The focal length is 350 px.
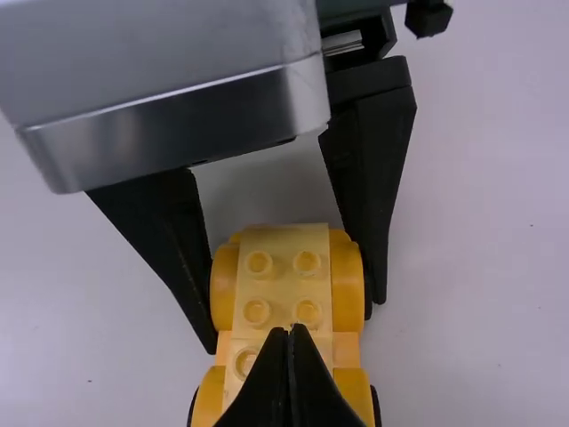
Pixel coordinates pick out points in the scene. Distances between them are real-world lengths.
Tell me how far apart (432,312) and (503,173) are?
0.267 ft

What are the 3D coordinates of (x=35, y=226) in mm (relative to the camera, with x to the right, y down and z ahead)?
(-133, 5, 183)

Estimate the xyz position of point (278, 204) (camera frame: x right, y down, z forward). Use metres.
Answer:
(-0.003, -0.007, 0.175)

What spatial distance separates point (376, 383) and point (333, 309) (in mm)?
50

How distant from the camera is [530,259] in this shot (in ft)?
0.488

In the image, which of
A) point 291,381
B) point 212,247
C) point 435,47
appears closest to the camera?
point 291,381

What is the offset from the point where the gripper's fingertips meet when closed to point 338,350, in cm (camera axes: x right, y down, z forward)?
(1.4, 0.3, 0.5)

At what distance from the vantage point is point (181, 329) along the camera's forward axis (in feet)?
0.491

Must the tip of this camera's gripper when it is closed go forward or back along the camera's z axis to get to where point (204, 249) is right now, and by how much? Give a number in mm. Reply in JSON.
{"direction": "forward", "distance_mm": 28}

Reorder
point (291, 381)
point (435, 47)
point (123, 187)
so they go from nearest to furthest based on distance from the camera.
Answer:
point (291, 381) < point (123, 187) < point (435, 47)

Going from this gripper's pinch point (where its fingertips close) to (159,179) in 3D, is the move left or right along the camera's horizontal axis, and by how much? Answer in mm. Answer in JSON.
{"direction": "left", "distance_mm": 38}

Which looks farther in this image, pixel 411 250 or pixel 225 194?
pixel 225 194

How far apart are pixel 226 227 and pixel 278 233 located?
6.2 cm

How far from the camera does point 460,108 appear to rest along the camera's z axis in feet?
0.629

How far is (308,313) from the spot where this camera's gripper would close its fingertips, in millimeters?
10

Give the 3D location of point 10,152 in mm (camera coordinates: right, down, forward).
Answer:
(-168, -40, 211)

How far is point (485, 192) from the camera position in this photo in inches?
6.53

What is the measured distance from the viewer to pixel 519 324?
137 millimetres

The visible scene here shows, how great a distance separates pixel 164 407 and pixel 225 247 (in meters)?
0.071

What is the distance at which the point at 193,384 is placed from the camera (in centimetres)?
13.9

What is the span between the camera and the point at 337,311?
10.5cm

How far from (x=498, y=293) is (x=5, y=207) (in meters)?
0.251

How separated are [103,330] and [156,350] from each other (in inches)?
1.09

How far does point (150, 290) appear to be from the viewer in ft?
0.524

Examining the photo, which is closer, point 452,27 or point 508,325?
point 508,325

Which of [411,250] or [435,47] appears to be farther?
[435,47]

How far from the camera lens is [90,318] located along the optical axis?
15.6 centimetres
